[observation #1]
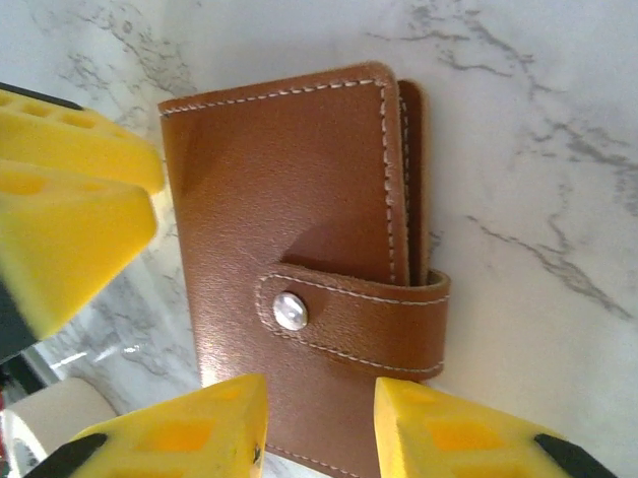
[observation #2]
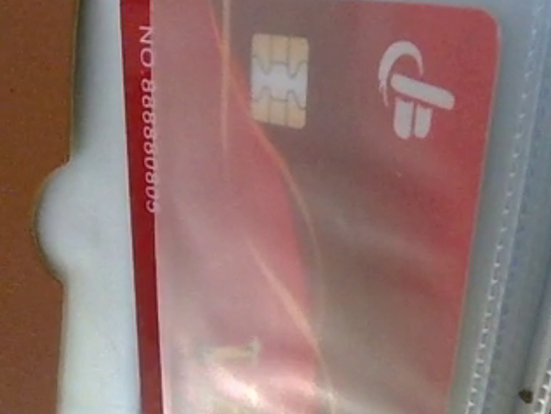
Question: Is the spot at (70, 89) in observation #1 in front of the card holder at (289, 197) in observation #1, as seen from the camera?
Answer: No.

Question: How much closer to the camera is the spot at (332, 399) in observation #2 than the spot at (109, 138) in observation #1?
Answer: 35 mm.

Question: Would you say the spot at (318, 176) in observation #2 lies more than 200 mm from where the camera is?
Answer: No.

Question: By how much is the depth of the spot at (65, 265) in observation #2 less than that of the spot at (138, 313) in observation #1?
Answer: 59 mm.

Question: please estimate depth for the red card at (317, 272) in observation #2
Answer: 88 mm.

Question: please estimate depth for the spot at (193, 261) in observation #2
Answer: 99 mm.

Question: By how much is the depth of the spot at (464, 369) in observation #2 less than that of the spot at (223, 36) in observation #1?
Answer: 35 mm.

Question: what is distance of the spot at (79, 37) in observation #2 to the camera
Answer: 114 mm.

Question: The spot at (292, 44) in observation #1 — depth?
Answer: 101 mm.

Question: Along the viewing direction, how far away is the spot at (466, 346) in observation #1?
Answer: 93 mm.

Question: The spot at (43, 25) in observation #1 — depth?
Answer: 174 mm.

